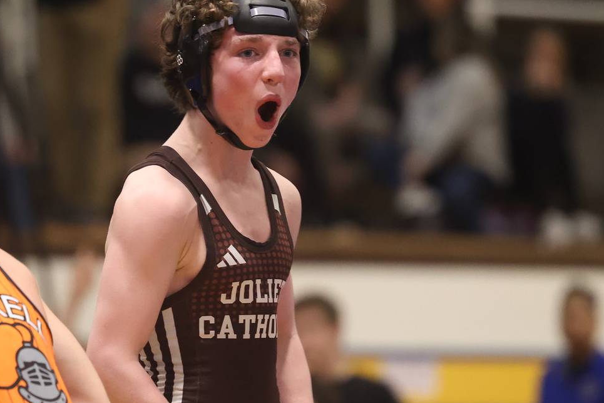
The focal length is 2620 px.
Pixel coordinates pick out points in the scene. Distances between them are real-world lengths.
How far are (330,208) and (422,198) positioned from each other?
805 millimetres

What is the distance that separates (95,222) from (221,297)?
10.3 m

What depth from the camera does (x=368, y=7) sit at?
21434mm

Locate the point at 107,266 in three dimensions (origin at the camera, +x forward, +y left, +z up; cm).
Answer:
(602, 45, -15)

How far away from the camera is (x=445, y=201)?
1937cm

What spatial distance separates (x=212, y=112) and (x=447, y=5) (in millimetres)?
13129

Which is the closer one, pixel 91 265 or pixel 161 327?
pixel 161 327

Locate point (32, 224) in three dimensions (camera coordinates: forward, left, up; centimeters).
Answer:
(1471, 152, -13)

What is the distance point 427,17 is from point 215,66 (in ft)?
44.0

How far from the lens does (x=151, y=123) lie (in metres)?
17.1

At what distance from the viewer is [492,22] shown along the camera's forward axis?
910 inches

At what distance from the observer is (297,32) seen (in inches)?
250

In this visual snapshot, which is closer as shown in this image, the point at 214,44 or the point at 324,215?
the point at 214,44

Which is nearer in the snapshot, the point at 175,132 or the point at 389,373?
the point at 175,132

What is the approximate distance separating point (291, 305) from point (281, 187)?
0.32 m

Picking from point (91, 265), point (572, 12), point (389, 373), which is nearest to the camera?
point (91, 265)

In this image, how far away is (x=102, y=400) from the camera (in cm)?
563

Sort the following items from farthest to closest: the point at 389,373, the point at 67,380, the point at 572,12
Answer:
the point at 572,12 > the point at 389,373 > the point at 67,380

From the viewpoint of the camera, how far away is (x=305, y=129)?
1808cm

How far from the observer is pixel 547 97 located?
66.5 feet

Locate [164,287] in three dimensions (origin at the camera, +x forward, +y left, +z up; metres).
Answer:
(5.99, 0.32, -0.20)

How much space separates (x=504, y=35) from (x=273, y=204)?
56.5 ft

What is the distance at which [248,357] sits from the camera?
617cm
